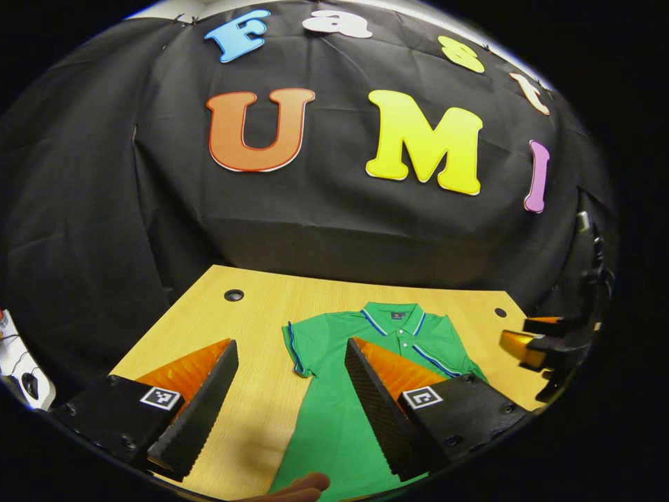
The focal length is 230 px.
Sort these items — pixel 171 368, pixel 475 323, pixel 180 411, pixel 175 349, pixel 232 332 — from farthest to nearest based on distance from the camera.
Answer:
pixel 475 323 → pixel 232 332 → pixel 175 349 → pixel 171 368 → pixel 180 411

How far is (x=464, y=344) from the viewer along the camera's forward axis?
0.42 meters

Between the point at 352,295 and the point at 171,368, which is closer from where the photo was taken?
the point at 171,368

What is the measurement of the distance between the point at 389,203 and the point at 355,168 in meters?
0.13

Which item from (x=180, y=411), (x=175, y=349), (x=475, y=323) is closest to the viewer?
(x=180, y=411)

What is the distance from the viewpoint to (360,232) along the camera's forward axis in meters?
0.58

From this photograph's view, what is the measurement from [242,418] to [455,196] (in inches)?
28.43

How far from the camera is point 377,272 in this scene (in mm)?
639

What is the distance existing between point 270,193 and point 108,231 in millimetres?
502

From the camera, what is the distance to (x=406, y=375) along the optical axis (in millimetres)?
99

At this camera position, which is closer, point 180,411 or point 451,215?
point 180,411

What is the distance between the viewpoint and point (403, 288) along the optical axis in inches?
25.39

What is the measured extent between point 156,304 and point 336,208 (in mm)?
716

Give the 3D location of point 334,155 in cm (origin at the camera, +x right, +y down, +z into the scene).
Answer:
(0.8, -26.7, 50.4)

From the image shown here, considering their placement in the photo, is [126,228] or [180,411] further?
[126,228]

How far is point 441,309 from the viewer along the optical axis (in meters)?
0.56

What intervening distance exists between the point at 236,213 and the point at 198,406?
1.857 ft

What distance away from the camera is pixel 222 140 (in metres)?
0.47

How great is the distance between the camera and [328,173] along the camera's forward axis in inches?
20.51

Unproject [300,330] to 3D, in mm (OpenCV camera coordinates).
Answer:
(-66, 186, 432)

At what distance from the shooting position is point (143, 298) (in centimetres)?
53.4

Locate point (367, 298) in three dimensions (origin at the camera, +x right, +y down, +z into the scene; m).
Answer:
(0.091, 0.142, 0.577)

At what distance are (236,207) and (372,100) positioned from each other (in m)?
0.49
